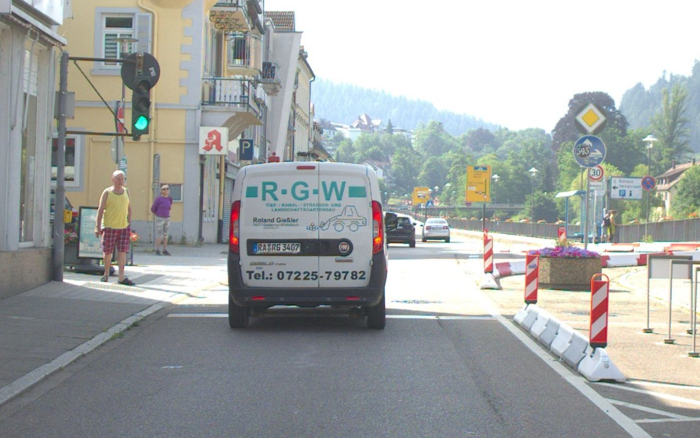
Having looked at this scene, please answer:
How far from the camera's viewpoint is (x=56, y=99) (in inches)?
1035

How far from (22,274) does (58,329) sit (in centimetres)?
488

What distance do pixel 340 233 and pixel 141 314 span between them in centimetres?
338

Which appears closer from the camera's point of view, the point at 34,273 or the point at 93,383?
the point at 93,383

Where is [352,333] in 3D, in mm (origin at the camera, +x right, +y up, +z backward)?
(31, -1218, -19275)

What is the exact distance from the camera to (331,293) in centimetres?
1905

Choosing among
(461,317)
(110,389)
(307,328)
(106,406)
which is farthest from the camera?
(461,317)

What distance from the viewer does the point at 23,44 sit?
76.7 ft

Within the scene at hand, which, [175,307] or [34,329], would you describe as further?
[175,307]

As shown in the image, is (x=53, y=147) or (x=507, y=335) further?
(x=53, y=147)

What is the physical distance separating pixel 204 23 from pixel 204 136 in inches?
129

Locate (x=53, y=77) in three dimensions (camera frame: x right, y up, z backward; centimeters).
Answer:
(-434, 205, -2619)

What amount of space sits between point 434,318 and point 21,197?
5.87 metres

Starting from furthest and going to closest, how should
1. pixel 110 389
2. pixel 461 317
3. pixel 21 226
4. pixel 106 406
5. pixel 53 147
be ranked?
pixel 53 147
pixel 21 226
pixel 461 317
pixel 110 389
pixel 106 406

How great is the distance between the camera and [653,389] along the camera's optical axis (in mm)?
14389

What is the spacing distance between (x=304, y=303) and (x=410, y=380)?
4675mm

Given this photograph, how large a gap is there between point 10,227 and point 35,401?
1056cm

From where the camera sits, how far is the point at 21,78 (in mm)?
23386

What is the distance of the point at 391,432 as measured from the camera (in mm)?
11393

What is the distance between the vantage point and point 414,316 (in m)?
21.7

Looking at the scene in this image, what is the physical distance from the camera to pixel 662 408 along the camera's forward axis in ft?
42.7

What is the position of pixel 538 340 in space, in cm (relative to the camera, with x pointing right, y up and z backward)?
(196, -126, -1861)

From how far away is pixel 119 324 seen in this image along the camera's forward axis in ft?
64.2
